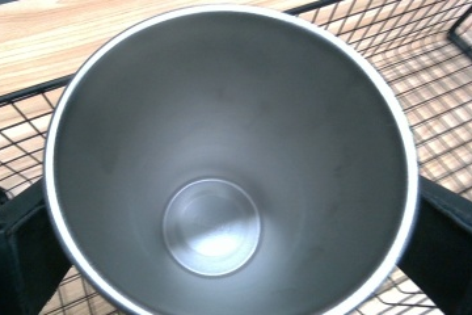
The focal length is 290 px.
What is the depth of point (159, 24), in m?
0.073
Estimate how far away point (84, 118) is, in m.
0.077
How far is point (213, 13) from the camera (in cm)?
8.3
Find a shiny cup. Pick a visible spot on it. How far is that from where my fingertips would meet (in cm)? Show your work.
Where the fingertips would meet: at (223, 176), depth ≈ 11.4 cm
Shiny cup: at (230, 160), depth ≈ 14.4 cm
Ahead = object depth − fingertip depth = 14.4 − 11.4 = 3.0 cm
Right of the fingertips ≈ 0.6 cm
Down from the fingertips ≈ -0.6 cm
Distance = √(ahead² + right² + down²) = √(3.0² + 0.6² + (-0.6)²) = 3.1 cm
